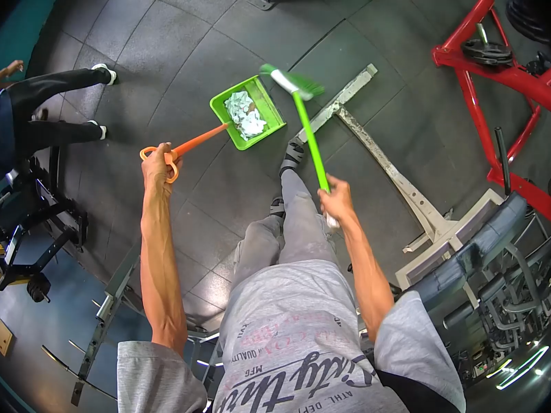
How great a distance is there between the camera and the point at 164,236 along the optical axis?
0.341m

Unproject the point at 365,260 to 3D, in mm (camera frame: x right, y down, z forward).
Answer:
(188, 112, 405)

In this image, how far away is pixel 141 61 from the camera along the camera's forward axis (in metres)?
0.855

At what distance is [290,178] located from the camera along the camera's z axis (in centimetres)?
108.3

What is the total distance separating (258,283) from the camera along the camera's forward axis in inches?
18.37

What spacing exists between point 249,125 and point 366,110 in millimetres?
663

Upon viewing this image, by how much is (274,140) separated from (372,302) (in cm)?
98.0

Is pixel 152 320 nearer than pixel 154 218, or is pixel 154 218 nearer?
pixel 152 320

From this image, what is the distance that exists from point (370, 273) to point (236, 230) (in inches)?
46.62

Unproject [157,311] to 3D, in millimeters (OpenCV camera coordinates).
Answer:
(-200, 178, 289)

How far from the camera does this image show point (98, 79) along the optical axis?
82.1cm

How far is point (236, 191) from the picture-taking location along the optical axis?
52.39 inches

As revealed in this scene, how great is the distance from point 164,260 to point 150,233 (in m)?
0.054

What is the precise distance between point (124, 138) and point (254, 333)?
61.13 inches

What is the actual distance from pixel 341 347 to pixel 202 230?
1.395 m

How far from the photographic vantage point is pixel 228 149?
116.2 cm

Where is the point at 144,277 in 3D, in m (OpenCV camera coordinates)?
(-0.228, 0.123, 0.305)

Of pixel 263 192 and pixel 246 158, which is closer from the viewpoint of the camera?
pixel 246 158

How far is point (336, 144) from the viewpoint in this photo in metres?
1.124

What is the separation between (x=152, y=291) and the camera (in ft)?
0.974

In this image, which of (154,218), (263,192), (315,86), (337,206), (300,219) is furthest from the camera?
(263,192)

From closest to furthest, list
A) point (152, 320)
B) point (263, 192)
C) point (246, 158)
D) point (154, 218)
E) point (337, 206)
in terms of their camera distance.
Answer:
point (152, 320) < point (154, 218) < point (337, 206) < point (246, 158) < point (263, 192)

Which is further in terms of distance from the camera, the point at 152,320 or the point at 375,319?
the point at 375,319
